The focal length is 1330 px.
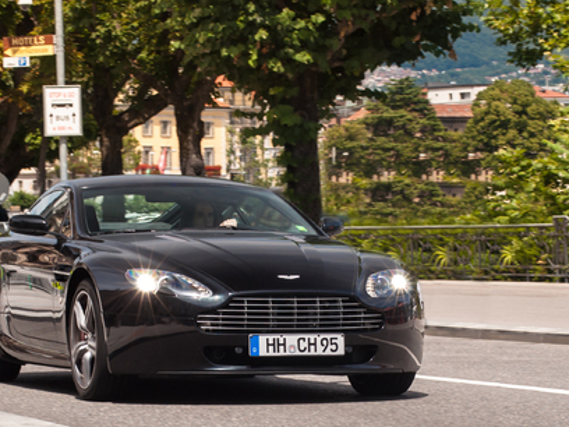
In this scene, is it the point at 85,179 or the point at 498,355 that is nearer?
the point at 85,179

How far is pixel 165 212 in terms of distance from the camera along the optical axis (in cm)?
894

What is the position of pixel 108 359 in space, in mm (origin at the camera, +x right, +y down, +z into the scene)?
(-1039, 858, 7854)

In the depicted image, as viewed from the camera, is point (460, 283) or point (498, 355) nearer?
point (498, 355)

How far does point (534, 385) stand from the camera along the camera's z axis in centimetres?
970

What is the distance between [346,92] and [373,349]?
22006 millimetres

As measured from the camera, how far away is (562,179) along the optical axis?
1100 inches

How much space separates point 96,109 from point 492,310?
23.2 meters

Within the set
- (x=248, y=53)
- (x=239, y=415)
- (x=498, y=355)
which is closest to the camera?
(x=239, y=415)

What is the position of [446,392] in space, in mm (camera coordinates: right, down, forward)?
(1102, 1215, 9101)

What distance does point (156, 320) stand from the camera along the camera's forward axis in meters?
7.66

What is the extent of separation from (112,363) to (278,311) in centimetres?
103

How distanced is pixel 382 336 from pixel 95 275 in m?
1.76

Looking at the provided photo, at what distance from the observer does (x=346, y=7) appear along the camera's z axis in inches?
1044

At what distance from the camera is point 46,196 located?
10044 millimetres

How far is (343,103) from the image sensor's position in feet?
105

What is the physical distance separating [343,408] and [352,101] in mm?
23132

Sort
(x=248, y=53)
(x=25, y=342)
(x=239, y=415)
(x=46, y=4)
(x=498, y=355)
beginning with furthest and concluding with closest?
(x=46, y=4)
(x=248, y=53)
(x=498, y=355)
(x=25, y=342)
(x=239, y=415)

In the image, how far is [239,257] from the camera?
7.89 m

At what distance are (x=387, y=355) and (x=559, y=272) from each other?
16.9 metres

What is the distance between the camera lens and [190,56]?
2771cm

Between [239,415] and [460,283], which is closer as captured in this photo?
[239,415]

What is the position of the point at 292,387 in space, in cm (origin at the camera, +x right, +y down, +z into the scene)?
(5, 122, 938)
